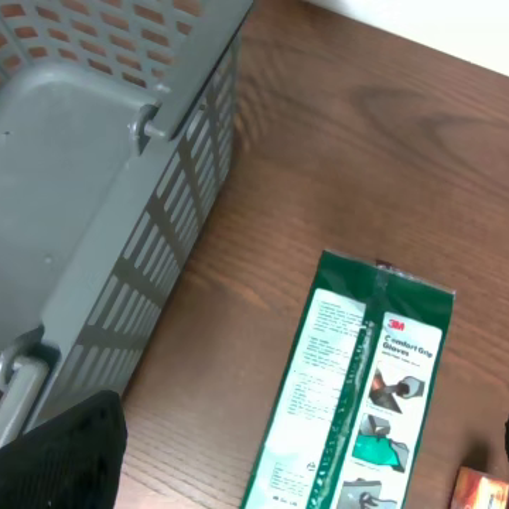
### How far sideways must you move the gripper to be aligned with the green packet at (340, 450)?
Right by 2.4 cm.

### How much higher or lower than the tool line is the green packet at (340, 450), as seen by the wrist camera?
Down by 26.0 cm.

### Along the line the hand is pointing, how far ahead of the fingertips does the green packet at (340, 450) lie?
About 21.6 cm.

